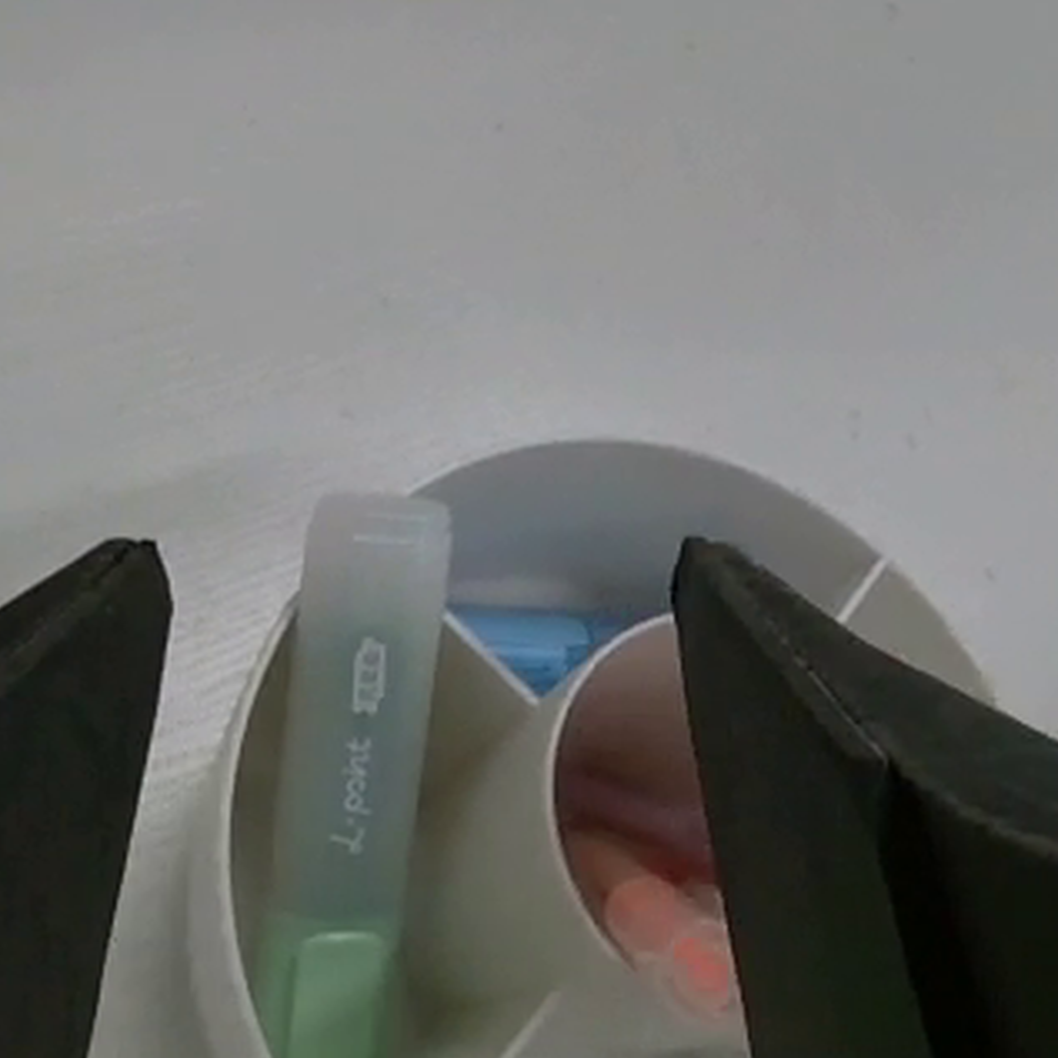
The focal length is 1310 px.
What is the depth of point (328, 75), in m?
0.392
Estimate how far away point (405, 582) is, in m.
0.211
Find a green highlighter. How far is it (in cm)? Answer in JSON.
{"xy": [375, 552], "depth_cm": 21.2}
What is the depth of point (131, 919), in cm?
26.9
